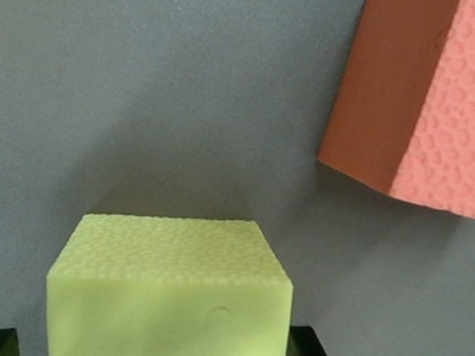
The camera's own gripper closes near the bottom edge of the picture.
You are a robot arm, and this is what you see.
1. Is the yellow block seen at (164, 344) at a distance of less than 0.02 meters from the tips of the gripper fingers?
No.
